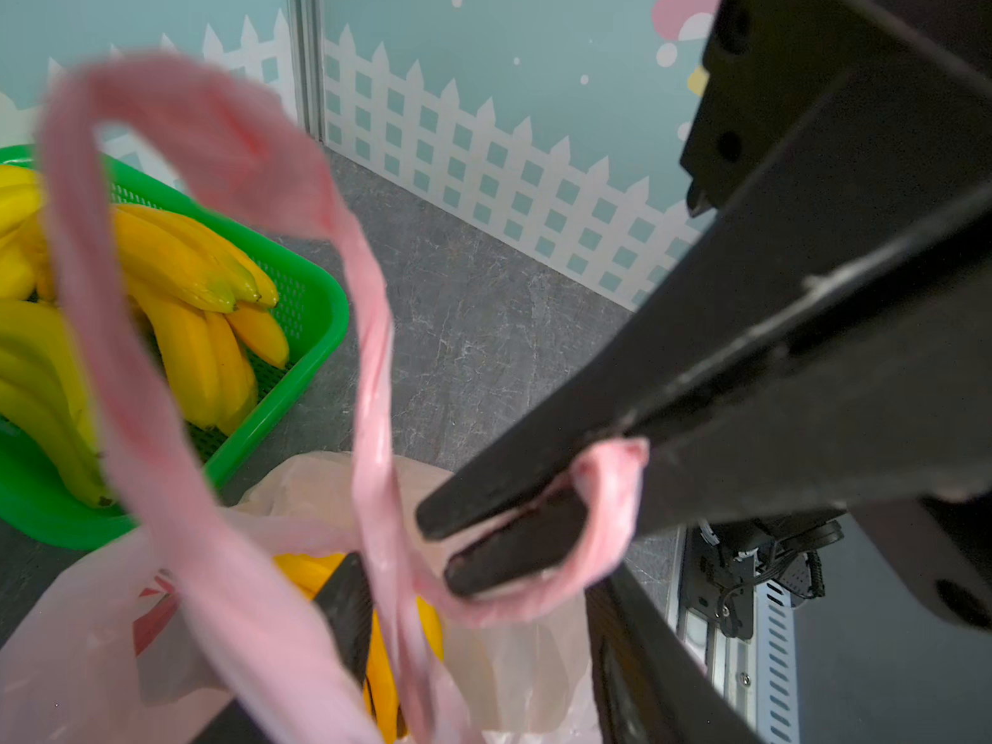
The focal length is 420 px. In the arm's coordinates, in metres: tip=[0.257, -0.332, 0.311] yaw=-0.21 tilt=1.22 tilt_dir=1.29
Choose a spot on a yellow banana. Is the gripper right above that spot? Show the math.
Yellow banana: pixel (254, 325)
Going straight down, the gripper lands at: (400, 723)
Offset right in the image: about -0.173 m
Offset up in the image: about 0.262 m
Image right, in the arm's axes = (cos(yaw), sin(yaw)) = (cos(-0.21), sin(-0.21)) = (0.978, -0.208)
Image up, in the arm's axes = (-sin(yaw), cos(yaw)) = (0.208, 0.978)
Move = offset right * image right + offset up * image up = -0.173 * (0.978, -0.208) + 0.262 * (0.208, 0.978) = (-0.115, 0.292) m
New position = tip + move = (0.257, -0.332) + (-0.115, 0.292) = (0.142, -0.040) m
Distance to move = sqrt((-0.115)^2 + 0.292^2) = 0.314 m
Lined up (within 0.02 m)? 0.314 >= 0.02, so no
